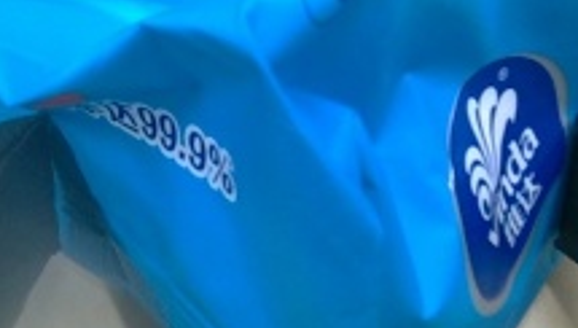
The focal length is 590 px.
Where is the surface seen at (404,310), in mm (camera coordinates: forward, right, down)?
(66, 12, 16)

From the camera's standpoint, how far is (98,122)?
0.08m

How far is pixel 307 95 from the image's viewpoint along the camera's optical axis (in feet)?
0.21

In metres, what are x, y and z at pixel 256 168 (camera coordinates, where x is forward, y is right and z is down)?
(0.066, -0.004, 0.000)

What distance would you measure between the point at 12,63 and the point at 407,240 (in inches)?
2.09

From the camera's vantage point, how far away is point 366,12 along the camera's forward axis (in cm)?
6.2

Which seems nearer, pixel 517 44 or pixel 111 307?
pixel 517 44

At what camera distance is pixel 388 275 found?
0.07 metres

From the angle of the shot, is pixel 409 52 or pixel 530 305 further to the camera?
pixel 530 305

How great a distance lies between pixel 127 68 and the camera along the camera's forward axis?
67 mm

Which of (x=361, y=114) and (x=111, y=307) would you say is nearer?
(x=361, y=114)

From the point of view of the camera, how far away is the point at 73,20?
0.07m

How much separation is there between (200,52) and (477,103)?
0.03m

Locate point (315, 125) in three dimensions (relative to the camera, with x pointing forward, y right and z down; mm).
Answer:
(63, 3, -4)

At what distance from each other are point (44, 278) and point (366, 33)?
8.1 centimetres

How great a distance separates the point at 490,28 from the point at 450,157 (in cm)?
1.6

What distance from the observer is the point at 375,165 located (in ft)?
0.21

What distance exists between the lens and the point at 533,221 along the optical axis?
0.08 meters

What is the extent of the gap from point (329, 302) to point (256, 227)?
12 mm

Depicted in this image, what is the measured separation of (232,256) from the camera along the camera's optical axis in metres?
0.07

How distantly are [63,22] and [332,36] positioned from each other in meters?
0.04
